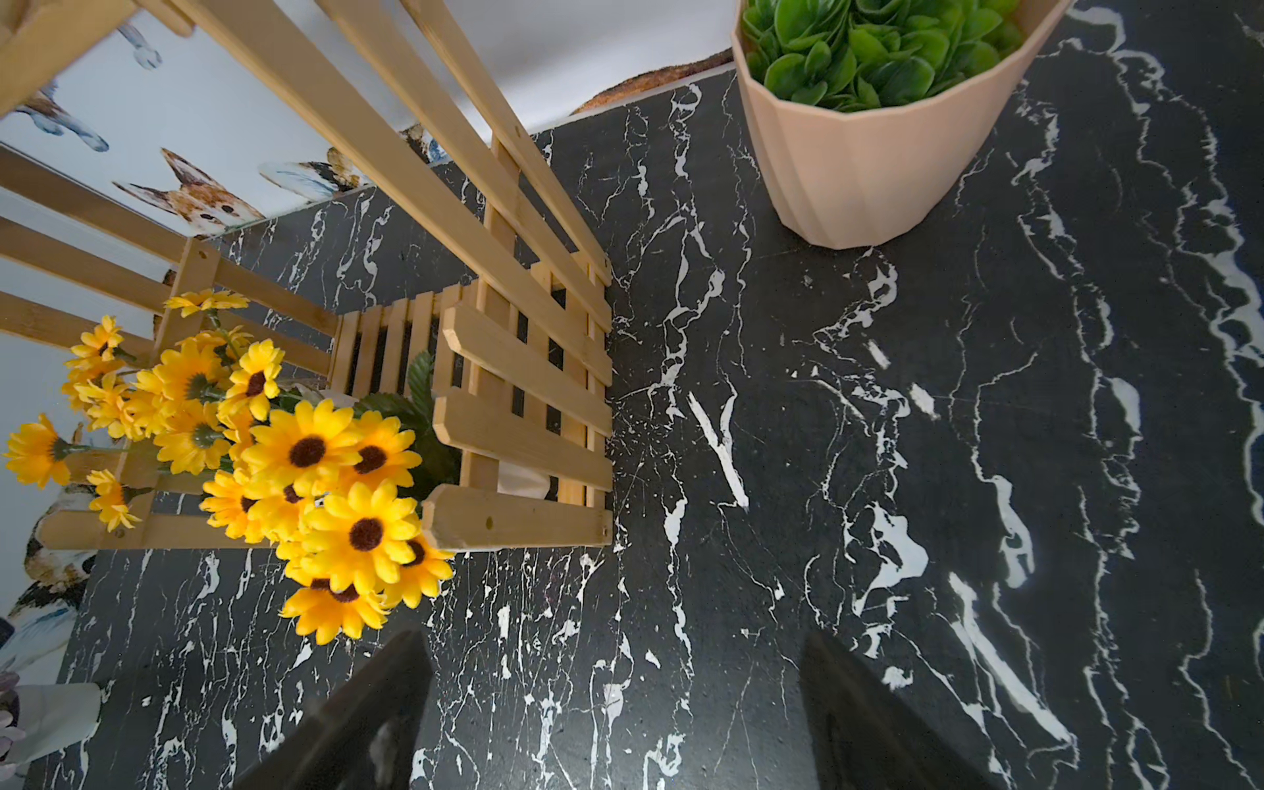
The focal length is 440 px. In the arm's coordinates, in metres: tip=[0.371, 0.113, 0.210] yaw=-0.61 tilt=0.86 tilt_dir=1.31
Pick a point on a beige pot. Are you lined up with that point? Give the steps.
Beige pot: pixel (862, 171)
Where the gripper would land if it went straight down: (735, 594)
Gap right in the picture ≈ 0.087 m
Gap up in the picture ≈ 0.186 m
Picture right, in the arm's axes = (cos(yaw), sin(yaw)) = (cos(-0.61), sin(-0.61)) = (0.820, -0.573)
Picture up, in the arm's axes = (-sin(yaw), cos(yaw)) = (0.573, 0.820)
Move = gap right × picture right + gap up × picture up = 0.087 × (0.820, -0.573) + 0.186 × (0.573, 0.820) = (0.178, 0.103) m
Goal = tip + move = (0.371, 0.113) + (0.178, 0.103) = (0.549, 0.216) m
Length of the move = √(0.178² + 0.103²) = 0.206 m
Lined up (within 0.02 m)? 0.206 ≥ 0.02, so no
